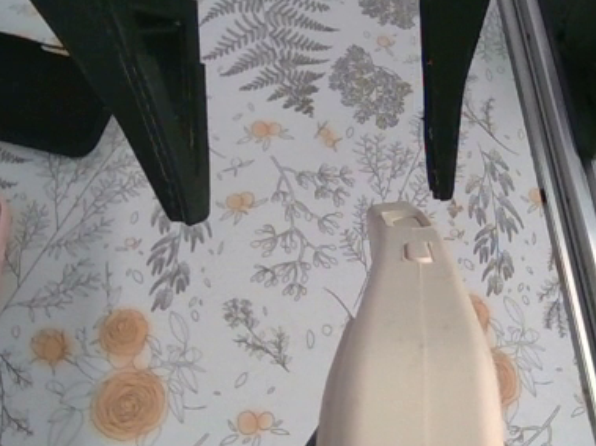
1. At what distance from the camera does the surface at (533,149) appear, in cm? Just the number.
46.9
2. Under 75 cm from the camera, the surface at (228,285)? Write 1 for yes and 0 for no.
1
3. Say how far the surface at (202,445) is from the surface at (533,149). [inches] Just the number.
11.5
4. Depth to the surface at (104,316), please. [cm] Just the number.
41.0
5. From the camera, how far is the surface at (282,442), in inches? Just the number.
15.0
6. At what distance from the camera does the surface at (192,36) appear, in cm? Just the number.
21.7
